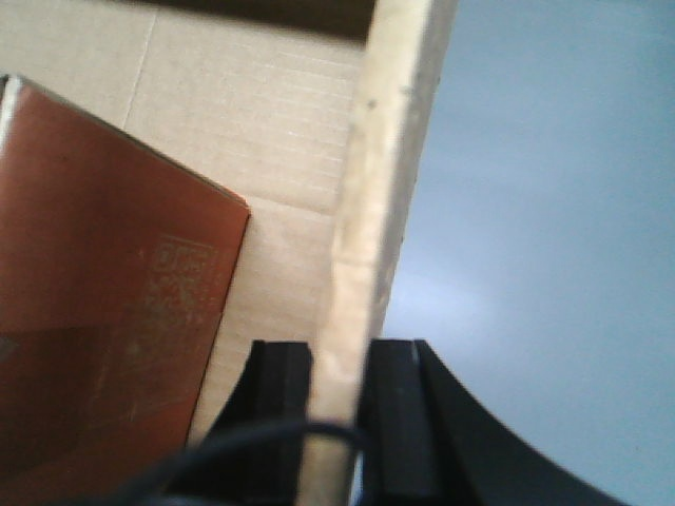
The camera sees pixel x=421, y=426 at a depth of 88 millimeters.
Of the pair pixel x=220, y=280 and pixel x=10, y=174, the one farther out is pixel x=220, y=280.
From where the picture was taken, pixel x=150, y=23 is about 297 millimeters away.
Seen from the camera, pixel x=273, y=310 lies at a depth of 273 millimeters.
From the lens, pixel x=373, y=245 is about 97 millimeters away.
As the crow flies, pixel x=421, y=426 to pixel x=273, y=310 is 191 millimeters.
